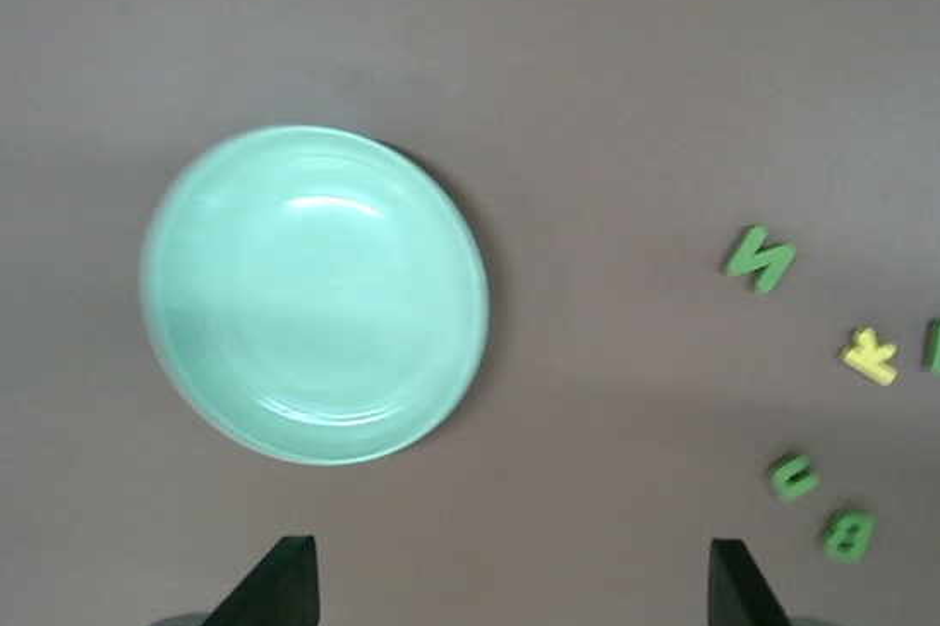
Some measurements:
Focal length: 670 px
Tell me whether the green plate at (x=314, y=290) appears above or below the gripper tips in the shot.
The green plate at (x=314, y=290) appears above the gripper tips in the shot.
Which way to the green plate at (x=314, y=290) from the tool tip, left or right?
I'm going with left.
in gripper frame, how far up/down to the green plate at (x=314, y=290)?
You'd move 6 centimetres up.
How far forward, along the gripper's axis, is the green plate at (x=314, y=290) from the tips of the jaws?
That'd be 24 centimetres.
